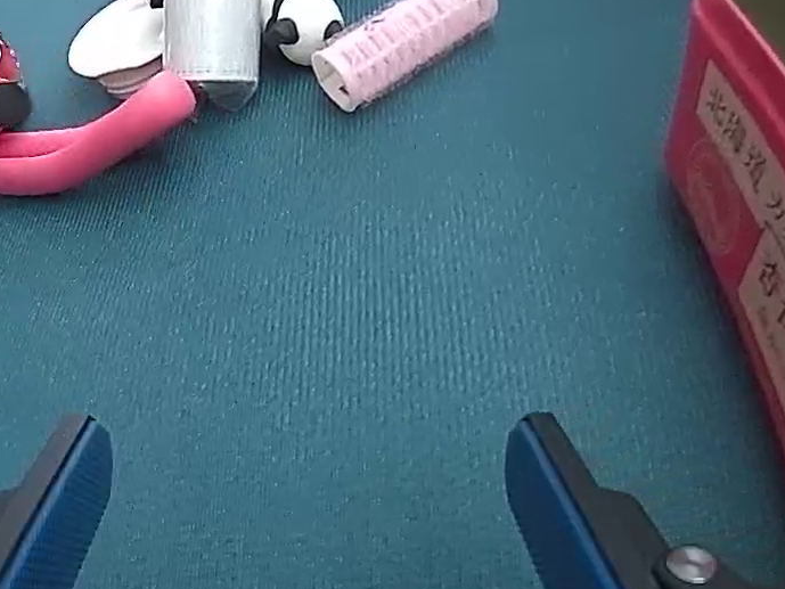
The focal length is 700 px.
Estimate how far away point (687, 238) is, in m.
0.174
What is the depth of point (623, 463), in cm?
14.4
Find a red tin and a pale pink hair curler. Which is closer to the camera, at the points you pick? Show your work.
Red tin: pixel (776, 264), depth ≈ 12.1 cm
Pale pink hair curler: pixel (407, 25), depth ≈ 23.5 cm
Comparison: 12.1 < 23.5
Closer: red tin
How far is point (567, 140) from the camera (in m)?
0.209
